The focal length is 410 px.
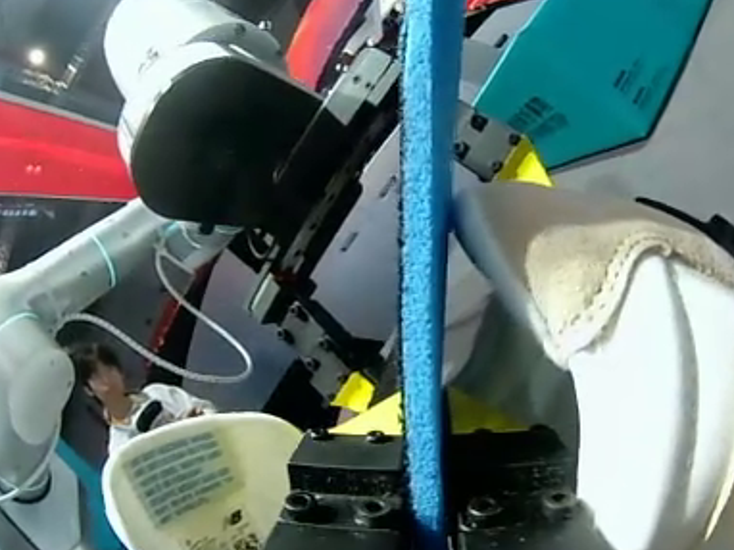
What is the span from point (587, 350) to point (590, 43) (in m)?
0.32

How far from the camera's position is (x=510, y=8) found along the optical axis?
230.9 centimetres

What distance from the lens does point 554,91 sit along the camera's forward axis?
312 mm

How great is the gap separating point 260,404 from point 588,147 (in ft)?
9.01

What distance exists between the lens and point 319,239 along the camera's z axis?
7.17 inches

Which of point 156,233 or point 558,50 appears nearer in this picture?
point 558,50

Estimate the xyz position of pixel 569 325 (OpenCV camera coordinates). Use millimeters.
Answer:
(31, 8, 58)

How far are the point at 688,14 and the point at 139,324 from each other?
6.67m

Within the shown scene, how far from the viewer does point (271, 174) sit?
0.551 ft

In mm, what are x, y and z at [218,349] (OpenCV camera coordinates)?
(-1066, 528, 2738)

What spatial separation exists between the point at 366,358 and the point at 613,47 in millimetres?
315

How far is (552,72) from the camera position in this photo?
0.28 meters

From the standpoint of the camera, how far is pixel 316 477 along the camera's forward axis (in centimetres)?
7.1

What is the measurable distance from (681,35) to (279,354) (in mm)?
2738

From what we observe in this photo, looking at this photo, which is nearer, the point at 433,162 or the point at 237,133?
the point at 433,162

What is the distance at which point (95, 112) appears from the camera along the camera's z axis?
4.59 meters

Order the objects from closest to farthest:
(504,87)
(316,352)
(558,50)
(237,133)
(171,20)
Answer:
(237,133) < (316,352) < (171,20) < (558,50) < (504,87)

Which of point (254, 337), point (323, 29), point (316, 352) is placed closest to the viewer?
point (316, 352)

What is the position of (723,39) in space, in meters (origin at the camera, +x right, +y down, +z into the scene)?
(0.285, -0.192, 0.193)

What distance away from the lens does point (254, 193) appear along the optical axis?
168 millimetres

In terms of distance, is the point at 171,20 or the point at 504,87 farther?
the point at 504,87

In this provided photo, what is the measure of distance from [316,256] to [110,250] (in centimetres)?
51.8

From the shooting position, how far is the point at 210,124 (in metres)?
0.13
